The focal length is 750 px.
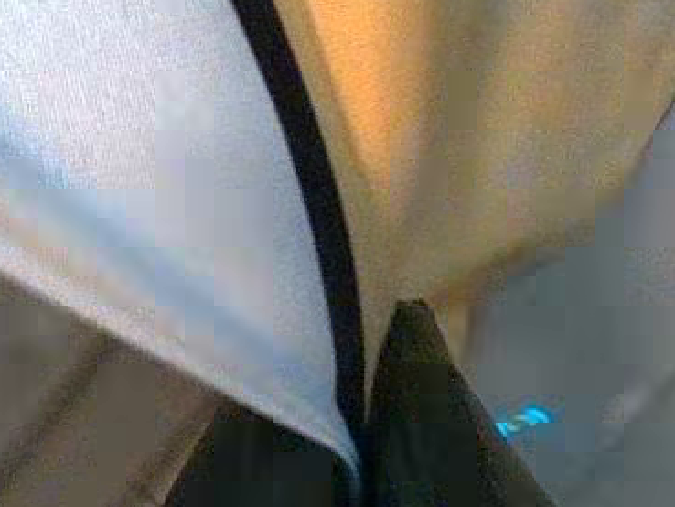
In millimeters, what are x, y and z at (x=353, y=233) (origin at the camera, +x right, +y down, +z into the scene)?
(1, -2, 67)

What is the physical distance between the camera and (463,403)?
0.07 m

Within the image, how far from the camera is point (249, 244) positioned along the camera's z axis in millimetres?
64

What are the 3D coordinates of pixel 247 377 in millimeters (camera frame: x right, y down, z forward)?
(-8, 11, 65)

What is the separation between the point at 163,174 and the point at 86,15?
15 mm

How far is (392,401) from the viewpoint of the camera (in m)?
0.07

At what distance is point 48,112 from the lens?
2.63 inches

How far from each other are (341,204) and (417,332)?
0.057 ft

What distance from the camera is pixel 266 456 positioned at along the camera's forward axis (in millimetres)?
63

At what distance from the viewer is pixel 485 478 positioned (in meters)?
0.07

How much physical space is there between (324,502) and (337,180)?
2.7 cm

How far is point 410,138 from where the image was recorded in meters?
0.09

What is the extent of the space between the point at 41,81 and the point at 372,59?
0.04 m

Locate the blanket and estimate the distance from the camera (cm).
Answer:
(55, 112), 6.6 cm

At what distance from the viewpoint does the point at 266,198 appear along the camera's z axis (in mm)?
63
